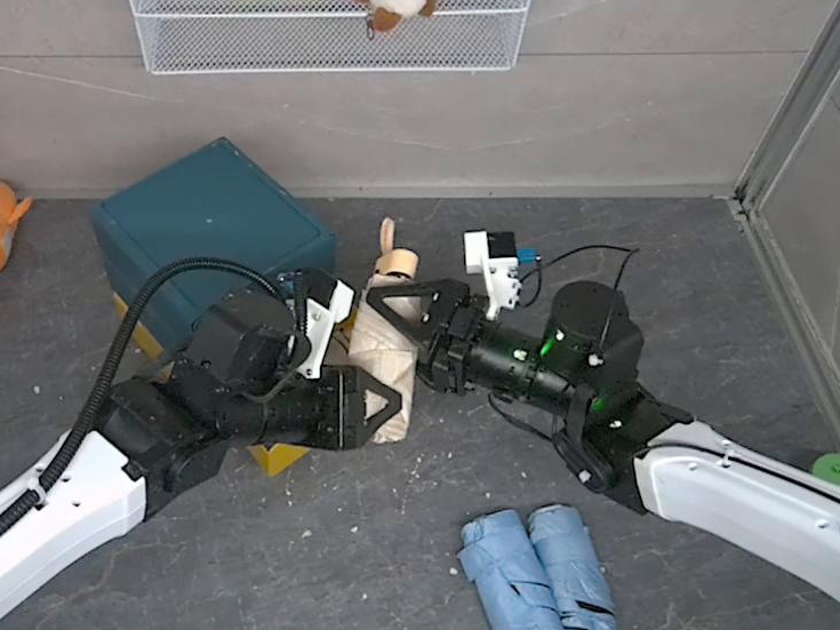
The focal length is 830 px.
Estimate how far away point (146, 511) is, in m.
0.546
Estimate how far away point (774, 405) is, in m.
1.008
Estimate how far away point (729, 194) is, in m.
1.268
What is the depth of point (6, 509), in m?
0.485
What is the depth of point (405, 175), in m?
1.245
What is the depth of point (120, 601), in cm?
86.2
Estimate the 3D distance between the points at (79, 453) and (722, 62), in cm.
97.9
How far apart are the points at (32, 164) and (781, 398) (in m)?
1.058
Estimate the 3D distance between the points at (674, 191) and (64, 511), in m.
1.063
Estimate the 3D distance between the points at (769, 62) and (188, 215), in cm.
79.7
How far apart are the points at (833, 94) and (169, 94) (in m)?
0.884
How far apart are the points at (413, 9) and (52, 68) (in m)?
0.504
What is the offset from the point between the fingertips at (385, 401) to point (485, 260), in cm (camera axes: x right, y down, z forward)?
9.0, -12.8, 0.2
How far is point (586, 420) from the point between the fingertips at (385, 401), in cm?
17.8
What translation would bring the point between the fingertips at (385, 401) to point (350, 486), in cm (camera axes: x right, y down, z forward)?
-2.3, 12.7, 19.2
